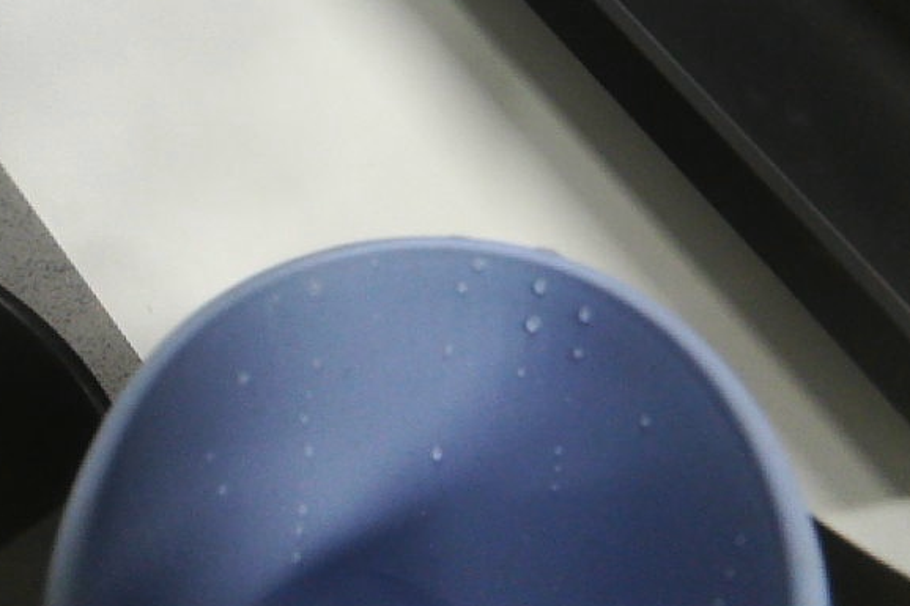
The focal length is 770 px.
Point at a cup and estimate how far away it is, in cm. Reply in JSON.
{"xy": [446, 468], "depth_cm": 11.9}
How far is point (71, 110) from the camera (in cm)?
45.2
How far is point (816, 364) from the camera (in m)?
0.326
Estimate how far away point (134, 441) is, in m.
0.093
